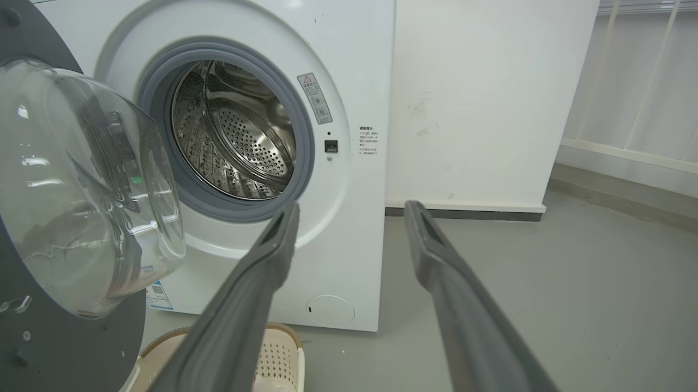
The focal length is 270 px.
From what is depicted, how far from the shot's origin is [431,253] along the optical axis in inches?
3.39

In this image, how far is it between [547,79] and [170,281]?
4.267 feet

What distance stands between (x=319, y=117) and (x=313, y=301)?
0.419 m

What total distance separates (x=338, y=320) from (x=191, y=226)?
40.4 centimetres

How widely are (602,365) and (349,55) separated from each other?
0.863 metres

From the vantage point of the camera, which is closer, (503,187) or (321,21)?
(321,21)

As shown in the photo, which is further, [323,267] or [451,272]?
[323,267]

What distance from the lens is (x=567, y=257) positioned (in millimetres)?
918

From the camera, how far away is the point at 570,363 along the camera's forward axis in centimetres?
59.5

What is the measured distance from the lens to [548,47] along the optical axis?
0.856 metres

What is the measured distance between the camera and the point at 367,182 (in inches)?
18.67

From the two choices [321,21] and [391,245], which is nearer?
[321,21]

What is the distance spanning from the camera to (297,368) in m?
0.499

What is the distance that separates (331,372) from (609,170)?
162.6 centimetres

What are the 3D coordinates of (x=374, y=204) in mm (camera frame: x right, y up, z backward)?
(54, -17, -493)

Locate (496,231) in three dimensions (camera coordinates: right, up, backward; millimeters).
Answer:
(611, -146, -1079)

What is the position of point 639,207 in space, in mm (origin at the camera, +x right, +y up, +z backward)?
(1341, -57, -1153)

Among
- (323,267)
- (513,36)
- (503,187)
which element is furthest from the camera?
(503,187)

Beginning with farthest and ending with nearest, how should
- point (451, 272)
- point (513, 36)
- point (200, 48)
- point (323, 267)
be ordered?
point (513, 36) → point (323, 267) → point (200, 48) → point (451, 272)

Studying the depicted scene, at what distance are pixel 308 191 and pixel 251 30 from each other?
27.9 centimetres

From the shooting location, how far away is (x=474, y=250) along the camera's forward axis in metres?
0.974

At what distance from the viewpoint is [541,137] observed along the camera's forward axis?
38.68 inches

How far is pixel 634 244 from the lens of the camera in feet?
3.172
